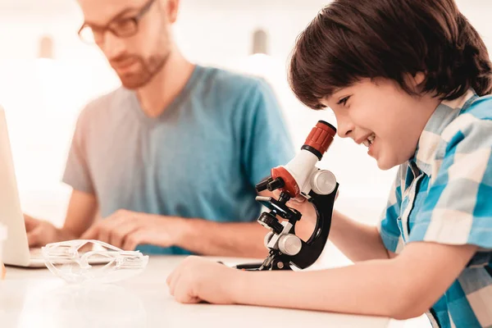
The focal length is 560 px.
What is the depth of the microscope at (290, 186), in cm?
94.9
